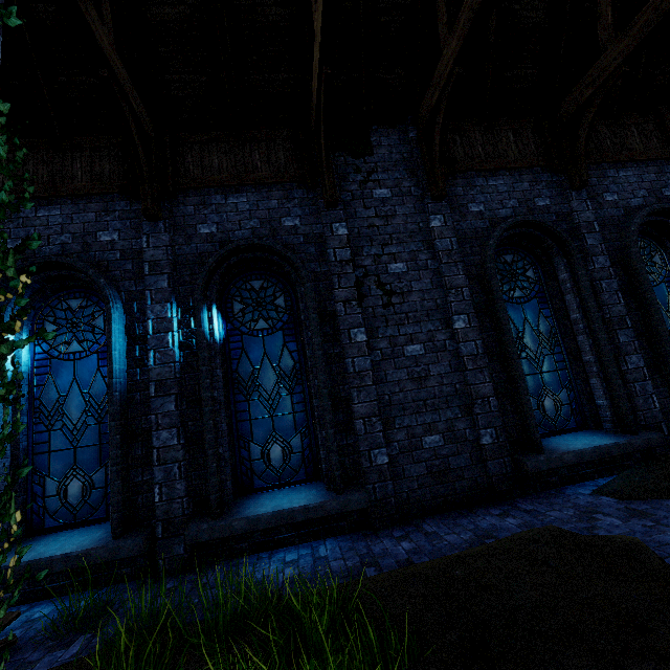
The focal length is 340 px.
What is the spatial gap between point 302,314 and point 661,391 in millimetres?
6608

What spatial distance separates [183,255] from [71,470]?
3.71m

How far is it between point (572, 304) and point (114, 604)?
8.18m

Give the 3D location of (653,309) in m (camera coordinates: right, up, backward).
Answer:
(5.85, 0.47, -6.14)

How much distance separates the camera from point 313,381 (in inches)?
209

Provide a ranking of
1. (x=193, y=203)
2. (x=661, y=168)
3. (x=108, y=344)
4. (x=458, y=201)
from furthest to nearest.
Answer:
(x=661, y=168) > (x=458, y=201) > (x=193, y=203) > (x=108, y=344)

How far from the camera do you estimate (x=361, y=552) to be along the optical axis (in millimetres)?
4301

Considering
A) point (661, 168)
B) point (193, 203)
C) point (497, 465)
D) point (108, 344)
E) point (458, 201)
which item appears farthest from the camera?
point (661, 168)

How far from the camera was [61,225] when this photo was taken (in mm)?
5453

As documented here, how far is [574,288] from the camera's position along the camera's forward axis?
20.5 ft

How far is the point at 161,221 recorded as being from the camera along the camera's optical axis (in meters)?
5.59

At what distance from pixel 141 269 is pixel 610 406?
8.27 m

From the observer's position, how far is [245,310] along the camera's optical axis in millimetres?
5906

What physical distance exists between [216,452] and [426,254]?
4.80 metres

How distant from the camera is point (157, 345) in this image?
516 centimetres

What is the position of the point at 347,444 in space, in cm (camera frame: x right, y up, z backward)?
(19, -171, -523)

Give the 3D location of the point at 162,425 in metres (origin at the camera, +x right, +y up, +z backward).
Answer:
(-2.53, -1.33, -4.93)

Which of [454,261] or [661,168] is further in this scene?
[661,168]

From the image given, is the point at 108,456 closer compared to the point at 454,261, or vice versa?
the point at 108,456

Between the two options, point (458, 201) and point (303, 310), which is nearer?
point (303, 310)

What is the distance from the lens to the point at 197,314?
5.12 metres

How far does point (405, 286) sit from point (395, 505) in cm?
355

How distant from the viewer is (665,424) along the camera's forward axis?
591 cm
